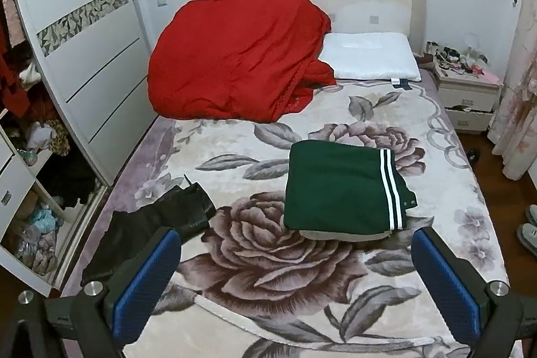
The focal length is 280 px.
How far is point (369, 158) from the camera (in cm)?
72.6
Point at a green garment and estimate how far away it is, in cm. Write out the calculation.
Pixel: (344, 189)
Edge pixels: (286, 186), (415, 200)
Apparent size = sqrt((415 - 286)^2 + (200 - 186)^2) = 130 px
Actual size: about 32.1 cm
Distance from the camera = focal length * actual size / apparent size = 280 * 32.1 / 130 = 69.1 cm
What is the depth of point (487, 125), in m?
1.43
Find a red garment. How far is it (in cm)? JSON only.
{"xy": [242, 55], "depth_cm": 116.1}
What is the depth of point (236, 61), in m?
1.15
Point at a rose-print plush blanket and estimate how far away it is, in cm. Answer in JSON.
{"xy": [273, 328], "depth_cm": 54.3}
